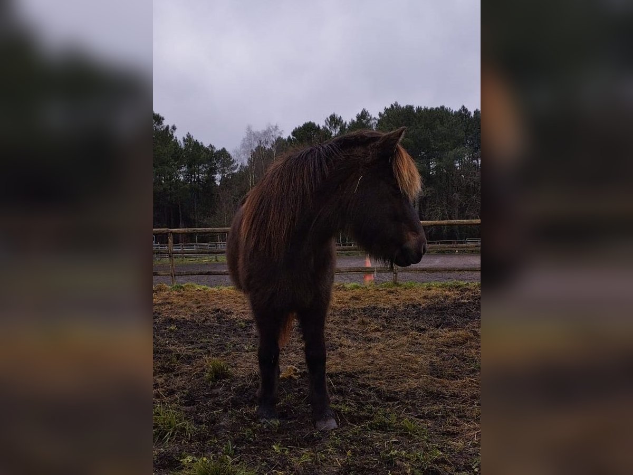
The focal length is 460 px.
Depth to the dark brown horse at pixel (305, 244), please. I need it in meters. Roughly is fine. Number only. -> 2.2
